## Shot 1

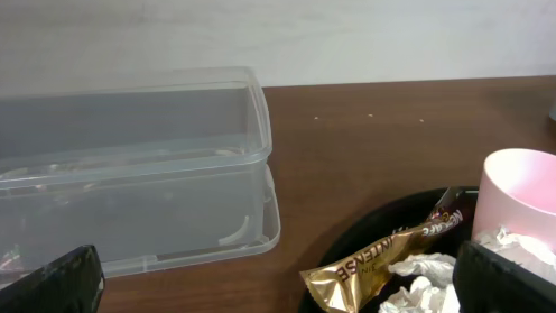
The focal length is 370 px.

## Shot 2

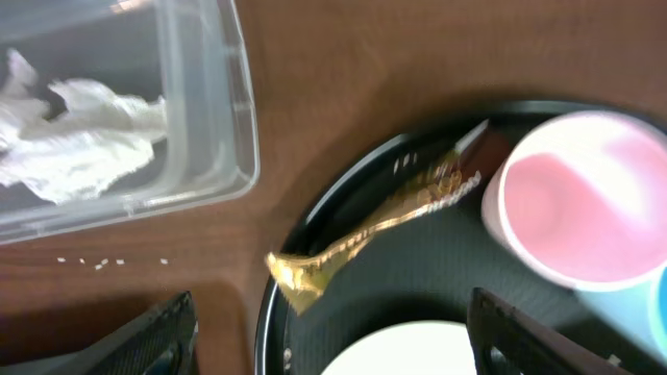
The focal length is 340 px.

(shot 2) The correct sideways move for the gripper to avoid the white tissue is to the right.
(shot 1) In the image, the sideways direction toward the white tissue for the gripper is right.
